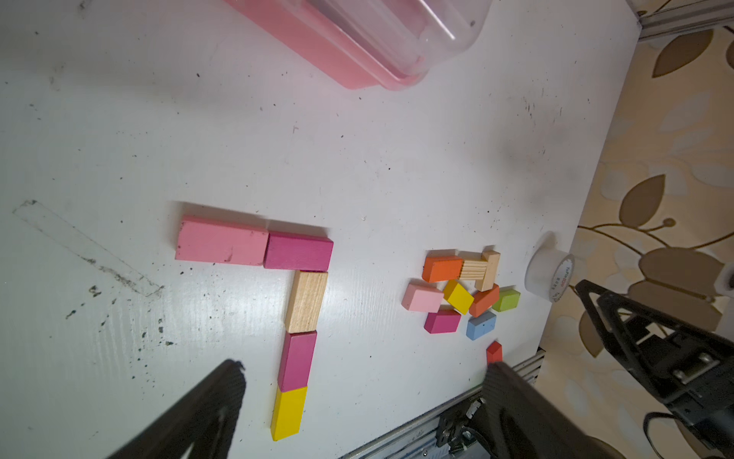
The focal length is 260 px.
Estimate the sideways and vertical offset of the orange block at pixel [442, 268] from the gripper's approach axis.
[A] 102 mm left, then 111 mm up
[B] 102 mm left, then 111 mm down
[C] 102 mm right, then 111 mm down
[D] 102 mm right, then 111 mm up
C
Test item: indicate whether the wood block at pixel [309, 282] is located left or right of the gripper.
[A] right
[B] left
B
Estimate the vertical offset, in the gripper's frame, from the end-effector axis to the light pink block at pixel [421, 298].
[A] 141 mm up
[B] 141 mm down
B
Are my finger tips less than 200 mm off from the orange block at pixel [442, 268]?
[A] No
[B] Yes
A
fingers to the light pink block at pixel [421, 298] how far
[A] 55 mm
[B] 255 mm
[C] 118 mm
B
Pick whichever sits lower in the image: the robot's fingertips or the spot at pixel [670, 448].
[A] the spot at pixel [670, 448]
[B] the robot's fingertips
A
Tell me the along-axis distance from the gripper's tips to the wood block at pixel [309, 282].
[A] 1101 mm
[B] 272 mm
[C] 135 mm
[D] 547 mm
C
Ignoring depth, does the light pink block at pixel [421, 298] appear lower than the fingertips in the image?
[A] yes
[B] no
B
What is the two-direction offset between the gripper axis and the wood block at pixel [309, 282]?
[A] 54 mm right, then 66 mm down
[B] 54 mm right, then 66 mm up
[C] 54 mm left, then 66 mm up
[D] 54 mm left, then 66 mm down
D
